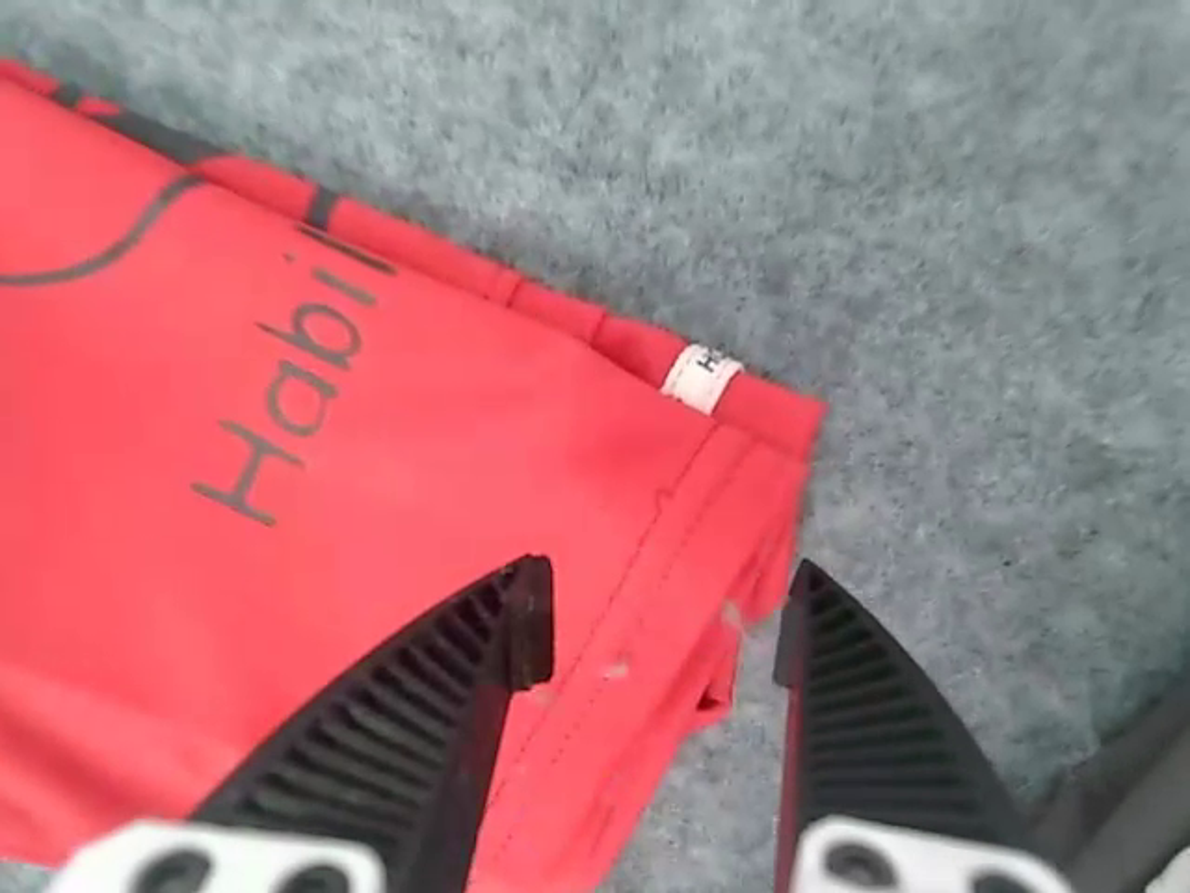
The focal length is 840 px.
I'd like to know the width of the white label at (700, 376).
Approx. 0.4 in.
